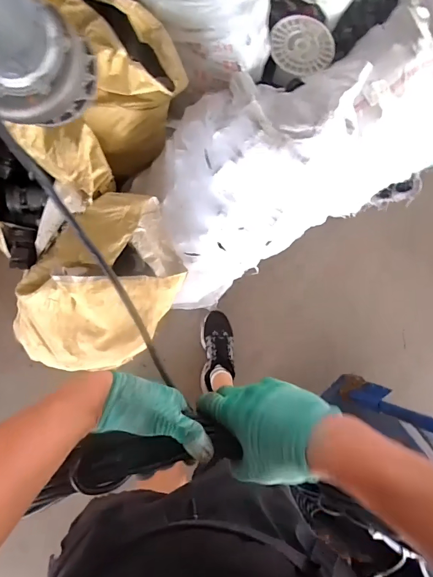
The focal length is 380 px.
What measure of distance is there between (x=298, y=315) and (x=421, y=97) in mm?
828

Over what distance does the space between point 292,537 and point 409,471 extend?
0.26 metres

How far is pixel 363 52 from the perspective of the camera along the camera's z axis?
1287 mm

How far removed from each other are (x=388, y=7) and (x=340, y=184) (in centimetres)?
94.5

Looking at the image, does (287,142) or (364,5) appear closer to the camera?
(287,142)

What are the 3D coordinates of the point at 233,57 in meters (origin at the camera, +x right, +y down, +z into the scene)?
(0.048, -0.660, 1.086)

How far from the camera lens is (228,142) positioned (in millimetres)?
815

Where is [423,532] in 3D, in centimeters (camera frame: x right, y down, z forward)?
(16.4, 19.3, 30.0)

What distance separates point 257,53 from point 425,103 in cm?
59.2

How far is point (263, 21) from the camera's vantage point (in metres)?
1.11

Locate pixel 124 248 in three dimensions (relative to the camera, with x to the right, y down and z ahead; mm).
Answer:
(-212, -94, 880)

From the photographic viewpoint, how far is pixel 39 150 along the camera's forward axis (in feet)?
2.72

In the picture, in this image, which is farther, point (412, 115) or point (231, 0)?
point (412, 115)

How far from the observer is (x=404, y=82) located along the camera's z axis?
1.19 m

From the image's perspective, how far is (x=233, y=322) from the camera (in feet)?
4.57

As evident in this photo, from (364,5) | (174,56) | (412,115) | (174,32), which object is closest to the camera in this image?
(174,56)

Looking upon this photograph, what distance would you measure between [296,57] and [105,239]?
0.88m

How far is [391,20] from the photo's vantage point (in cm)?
138.3

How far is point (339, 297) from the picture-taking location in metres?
1.37

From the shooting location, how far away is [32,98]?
547 millimetres

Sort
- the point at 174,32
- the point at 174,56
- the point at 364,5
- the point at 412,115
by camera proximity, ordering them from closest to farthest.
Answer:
1. the point at 174,56
2. the point at 174,32
3. the point at 412,115
4. the point at 364,5

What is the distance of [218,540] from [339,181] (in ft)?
3.15

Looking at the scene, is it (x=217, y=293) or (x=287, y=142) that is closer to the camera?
(x=287, y=142)
